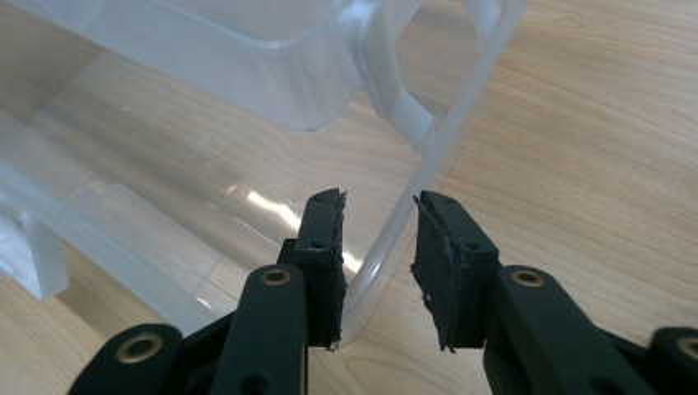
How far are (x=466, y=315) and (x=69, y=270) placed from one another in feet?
0.80

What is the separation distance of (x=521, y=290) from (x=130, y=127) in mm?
286

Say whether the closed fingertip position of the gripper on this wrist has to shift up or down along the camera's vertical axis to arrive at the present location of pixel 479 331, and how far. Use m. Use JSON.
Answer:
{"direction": "down", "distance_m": 0.022}

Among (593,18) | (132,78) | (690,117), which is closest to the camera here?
(690,117)

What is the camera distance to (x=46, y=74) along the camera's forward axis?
0.30 meters

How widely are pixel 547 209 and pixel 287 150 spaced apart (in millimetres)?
163

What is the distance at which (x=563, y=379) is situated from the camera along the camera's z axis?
4.7 cm

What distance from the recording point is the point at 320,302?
0.254ft

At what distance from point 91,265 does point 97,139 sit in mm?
100

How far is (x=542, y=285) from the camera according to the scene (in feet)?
0.22

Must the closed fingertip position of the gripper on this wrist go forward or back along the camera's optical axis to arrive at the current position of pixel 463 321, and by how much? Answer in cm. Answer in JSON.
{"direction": "back", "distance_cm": 3.7}

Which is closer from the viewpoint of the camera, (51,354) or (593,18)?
(51,354)

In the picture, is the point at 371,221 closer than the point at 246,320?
No

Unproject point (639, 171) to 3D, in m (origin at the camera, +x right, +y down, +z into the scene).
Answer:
(0.169, -0.015, 0.206)

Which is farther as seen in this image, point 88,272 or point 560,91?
point 560,91

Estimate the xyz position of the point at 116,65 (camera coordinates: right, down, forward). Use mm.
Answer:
(-195, -111, 297)

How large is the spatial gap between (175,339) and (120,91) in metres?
0.29

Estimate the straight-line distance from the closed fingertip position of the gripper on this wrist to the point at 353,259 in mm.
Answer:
94

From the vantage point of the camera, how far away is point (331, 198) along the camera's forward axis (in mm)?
102

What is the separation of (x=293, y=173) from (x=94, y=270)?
13.5cm

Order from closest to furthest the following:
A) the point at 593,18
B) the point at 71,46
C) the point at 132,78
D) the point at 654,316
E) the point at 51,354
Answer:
the point at 654,316
the point at 51,354
the point at 593,18
the point at 132,78
the point at 71,46

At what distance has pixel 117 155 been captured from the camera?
0.834 ft

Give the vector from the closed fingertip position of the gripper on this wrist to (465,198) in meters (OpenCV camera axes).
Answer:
(0.060, -0.006, 0.099)

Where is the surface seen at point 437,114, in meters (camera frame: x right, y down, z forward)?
(0.060, -0.056, 0.241)

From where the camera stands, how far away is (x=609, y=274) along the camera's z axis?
0.602 feet

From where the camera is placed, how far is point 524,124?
22.9 centimetres

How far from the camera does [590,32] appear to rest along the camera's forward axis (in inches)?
10.15
